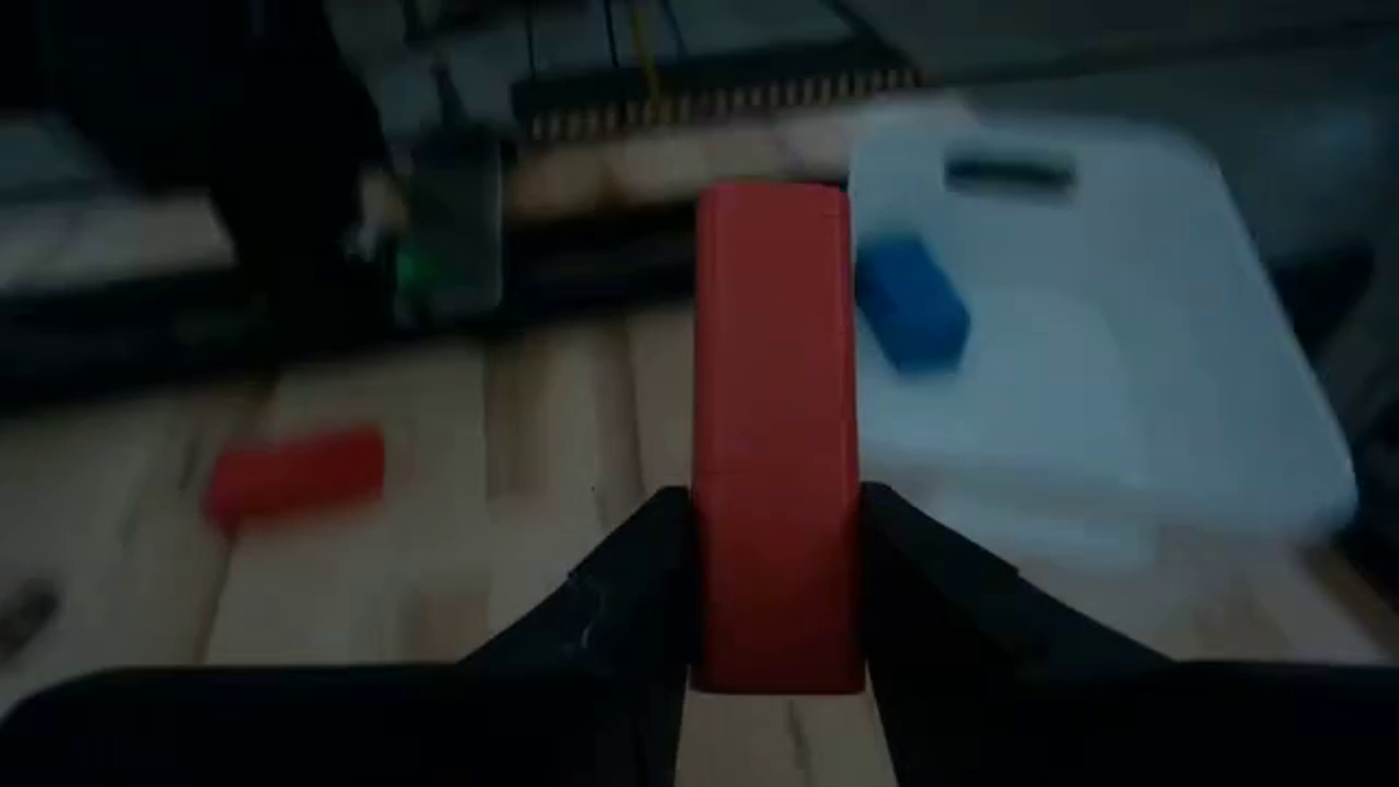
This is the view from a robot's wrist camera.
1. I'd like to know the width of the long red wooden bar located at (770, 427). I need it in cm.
Probably around 2 cm.
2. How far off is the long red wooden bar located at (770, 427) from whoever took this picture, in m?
Its depth is about 0.10 m.
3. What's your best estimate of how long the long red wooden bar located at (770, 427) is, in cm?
I'd say 7 cm.
